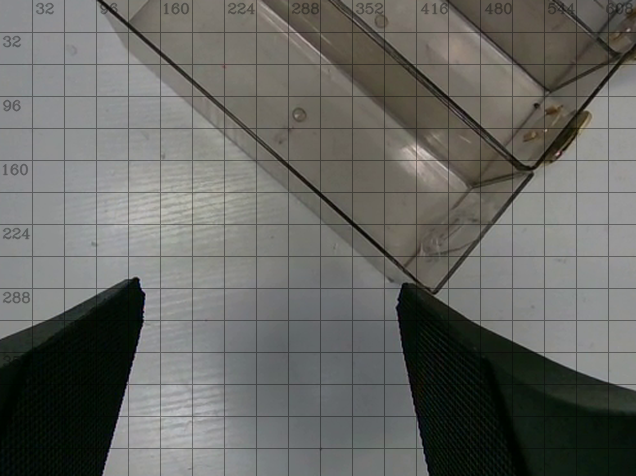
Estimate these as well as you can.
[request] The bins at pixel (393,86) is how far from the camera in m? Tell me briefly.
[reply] About 0.287 meters from the camera.
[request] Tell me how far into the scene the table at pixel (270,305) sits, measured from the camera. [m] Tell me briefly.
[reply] It's about 0.301 meters away.
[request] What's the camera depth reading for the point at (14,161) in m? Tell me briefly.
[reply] 0.283 meters.
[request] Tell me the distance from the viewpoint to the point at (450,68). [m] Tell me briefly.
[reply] I'd say 0.318 meters.
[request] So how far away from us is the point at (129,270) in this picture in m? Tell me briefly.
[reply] Somewhere near 0.291 meters.
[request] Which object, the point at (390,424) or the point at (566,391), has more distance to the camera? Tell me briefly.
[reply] The point at (390,424) lies farther out.
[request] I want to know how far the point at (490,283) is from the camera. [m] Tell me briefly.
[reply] 0.320 meters or so.
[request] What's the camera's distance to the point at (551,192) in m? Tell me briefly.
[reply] Roughly 0.326 meters.
